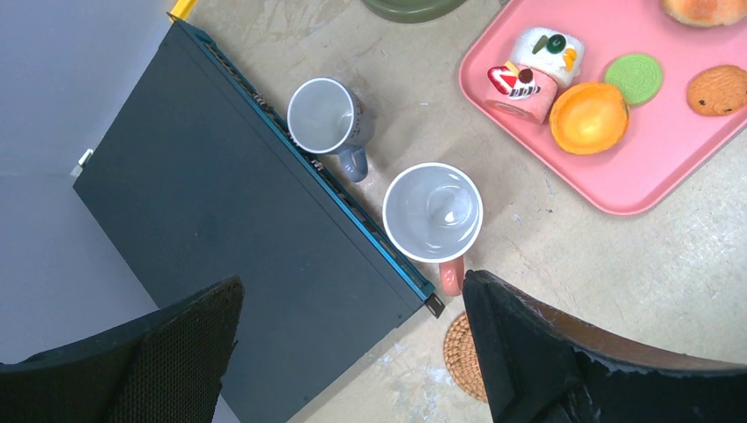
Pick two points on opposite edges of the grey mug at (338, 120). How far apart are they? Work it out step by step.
True span ~ 6.4 cm
Edges: (317, 154), (356, 95)
Span in the image = sqrt((356 - 317)**2 + (154 - 95)**2) = 71 px
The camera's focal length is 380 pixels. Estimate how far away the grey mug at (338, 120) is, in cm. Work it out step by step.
Depth = focal length * true span / span in the image = 380 * 6.4 / 71 = 34.3 cm
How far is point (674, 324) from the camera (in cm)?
34.0
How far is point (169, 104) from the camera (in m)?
0.463
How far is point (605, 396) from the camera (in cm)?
6.1
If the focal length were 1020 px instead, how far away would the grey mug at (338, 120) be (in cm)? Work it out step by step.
Depth = focal length * true span / span in the image = 1020 * 6.4 / 71 = 91.9 cm
